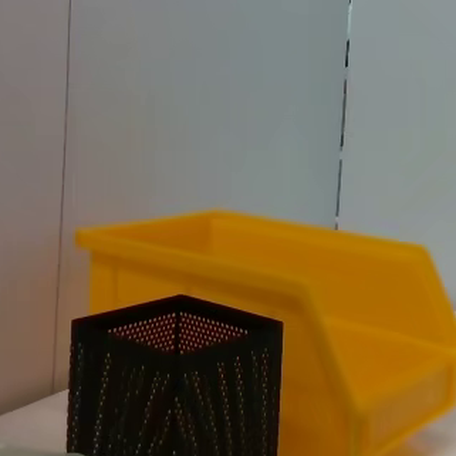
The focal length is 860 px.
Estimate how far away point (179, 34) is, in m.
0.703
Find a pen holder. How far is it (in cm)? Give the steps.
Pixel: (174, 385)
Edge pixels: (70, 379), (280, 386)
Apparent span = √((280 − 70)² + (386 − 379)²) = 210 px
Physical span ≈ 9.6 cm
Depth = focal length × physical span / apparent span = 860 × 9.6 / 210 = 39.3 cm
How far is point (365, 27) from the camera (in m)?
0.936
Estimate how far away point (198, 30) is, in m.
0.723
